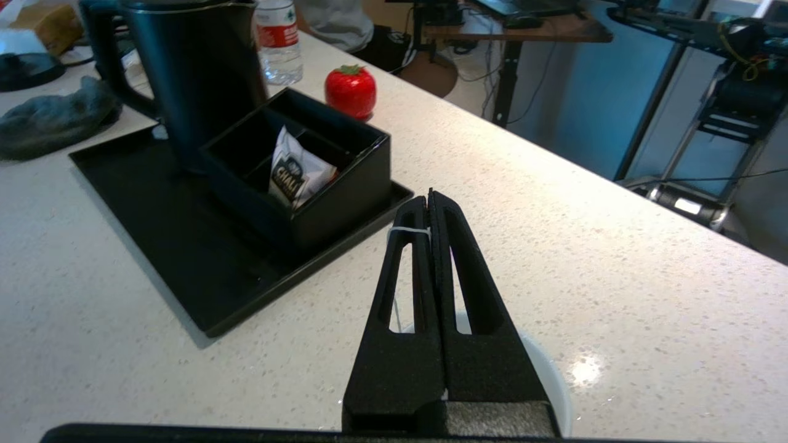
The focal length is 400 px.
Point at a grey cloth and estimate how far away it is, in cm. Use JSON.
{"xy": [340, 23], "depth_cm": 120.4}
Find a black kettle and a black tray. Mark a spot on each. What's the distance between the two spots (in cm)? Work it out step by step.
Black kettle: at (192, 39), depth ~ 39.2 cm
Black tray: at (225, 272), depth ~ 36.8 cm
Gap across the image ~ 23.2 cm
Depth gap = 39.2 - 36.8 = 2.4 cm
Distance = sqrt(gap across the image**2 + depth gap**2) = sqrt(23.2**2 + 2.4**2) = 23.3 cm
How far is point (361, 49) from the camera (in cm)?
129.4
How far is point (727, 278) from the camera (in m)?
0.36
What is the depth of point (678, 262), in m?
0.38
